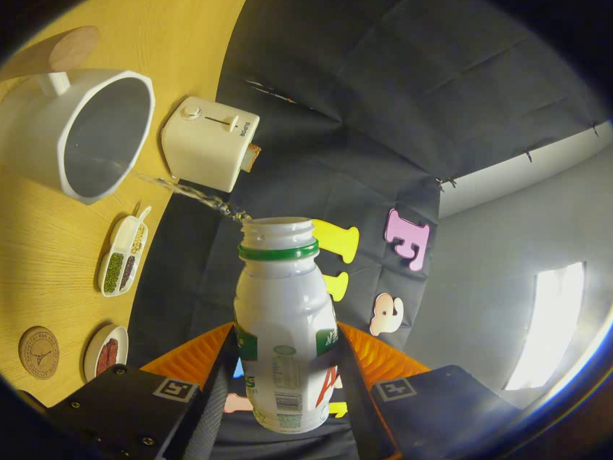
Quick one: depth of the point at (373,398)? 6.3 centimeters
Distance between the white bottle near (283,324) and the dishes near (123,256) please 40.2 centimeters
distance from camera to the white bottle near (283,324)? 10.0 centimeters
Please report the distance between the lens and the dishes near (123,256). 34.0 centimeters
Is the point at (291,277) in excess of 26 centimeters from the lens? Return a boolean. false
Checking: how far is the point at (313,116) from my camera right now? 114.4 centimeters
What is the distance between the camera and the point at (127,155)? 11.3 centimeters
